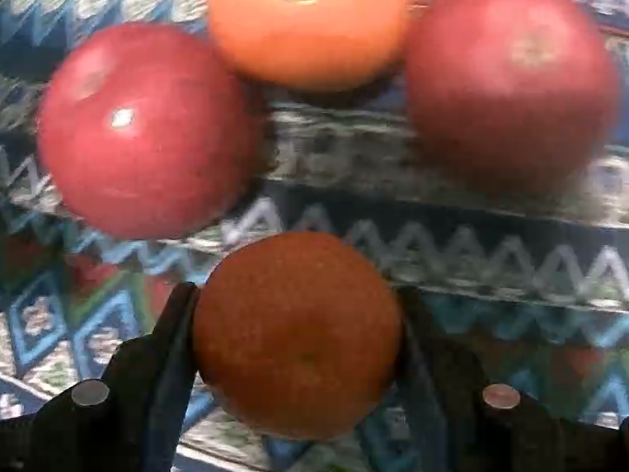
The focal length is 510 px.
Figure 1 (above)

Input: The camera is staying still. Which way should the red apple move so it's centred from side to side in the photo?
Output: Right
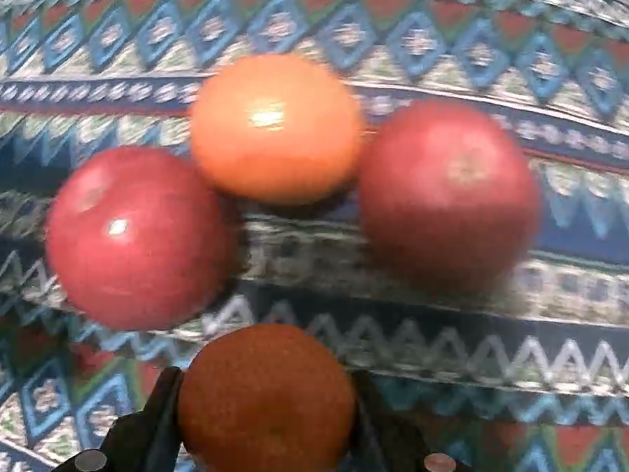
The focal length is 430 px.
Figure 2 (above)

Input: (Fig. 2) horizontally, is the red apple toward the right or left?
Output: Left
